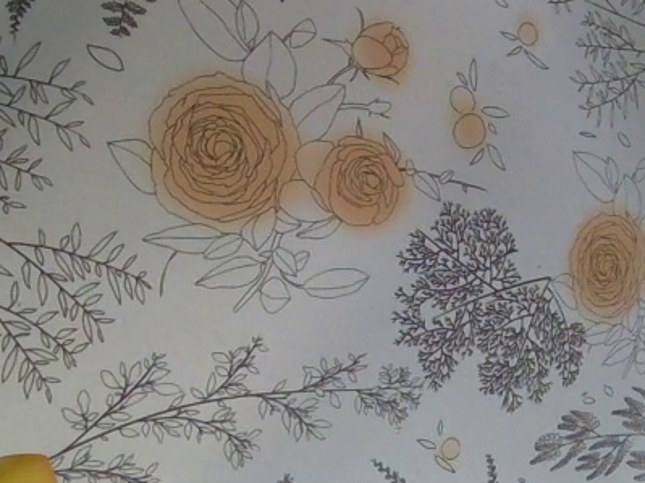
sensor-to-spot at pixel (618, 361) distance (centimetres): 23.0
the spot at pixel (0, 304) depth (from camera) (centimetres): 14.9
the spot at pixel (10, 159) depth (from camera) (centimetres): 15.0
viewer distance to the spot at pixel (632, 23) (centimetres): 23.1
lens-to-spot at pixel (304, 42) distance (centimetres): 17.8
